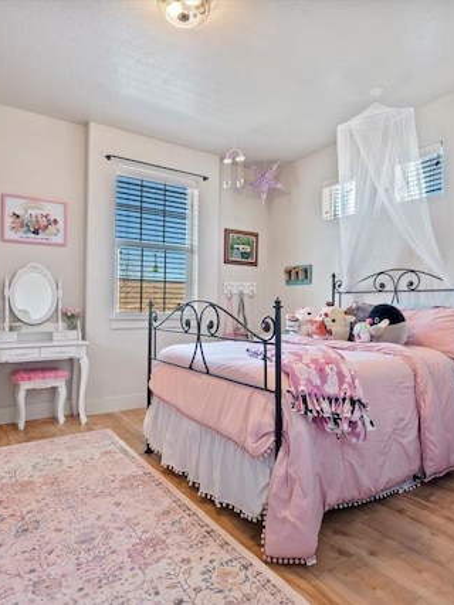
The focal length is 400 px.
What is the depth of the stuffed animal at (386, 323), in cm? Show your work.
Opposite edges: (366, 322), (406, 322)
Real size ≈ 29.0 cm
Size in the image = 406 - 366 = 40 px
Distance = focal length · real size / size in the image = 400 · 29.0 / 40 = 290.0 cm
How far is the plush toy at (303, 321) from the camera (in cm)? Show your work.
Opposite edges: (285, 317), (316, 317)
Real size ≈ 26.7 cm
Size in the image = 316 - 285 = 31 px
Distance = focal length · real size / size in the image = 400 · 26.7 / 31 = 344.5 cm
